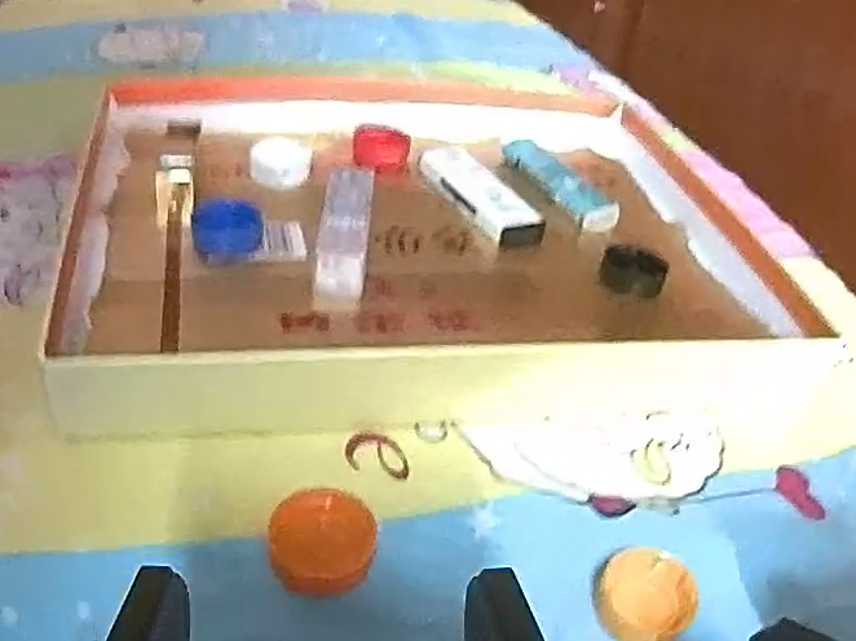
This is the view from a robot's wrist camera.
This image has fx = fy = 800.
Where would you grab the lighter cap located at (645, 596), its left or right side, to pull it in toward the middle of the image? Left
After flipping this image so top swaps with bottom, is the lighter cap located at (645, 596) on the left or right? Right
